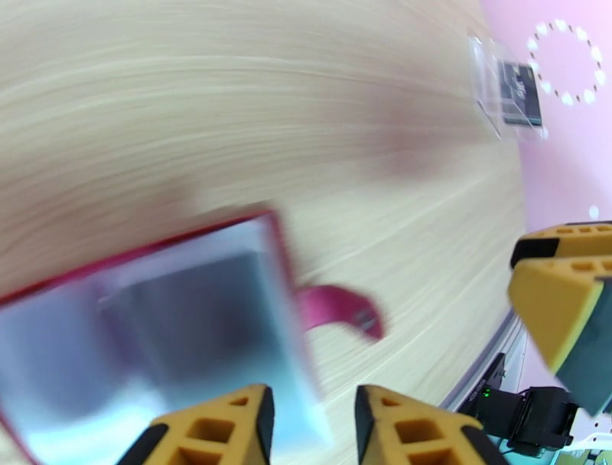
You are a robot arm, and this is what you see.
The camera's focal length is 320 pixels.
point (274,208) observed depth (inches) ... 5.6
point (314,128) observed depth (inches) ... 6.1
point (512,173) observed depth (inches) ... 15.2
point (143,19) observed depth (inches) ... 3.7
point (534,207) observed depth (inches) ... 19.2
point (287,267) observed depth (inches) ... 5.8
